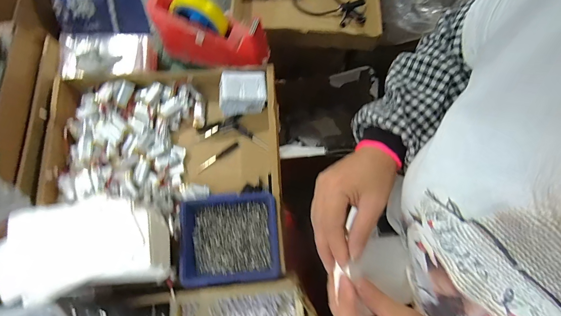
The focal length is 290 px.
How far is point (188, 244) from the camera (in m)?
0.428
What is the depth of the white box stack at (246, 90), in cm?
52.2
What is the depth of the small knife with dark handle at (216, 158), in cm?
51.8
